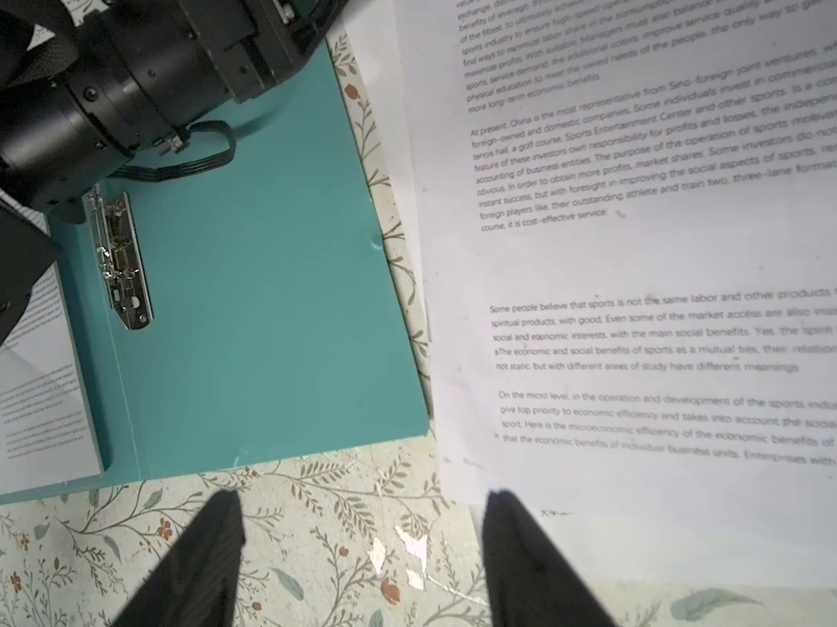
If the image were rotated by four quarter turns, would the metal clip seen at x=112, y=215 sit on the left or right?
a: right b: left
b: left
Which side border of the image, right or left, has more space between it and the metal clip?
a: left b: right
b: right
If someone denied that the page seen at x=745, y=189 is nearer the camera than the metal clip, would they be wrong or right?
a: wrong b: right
a: wrong
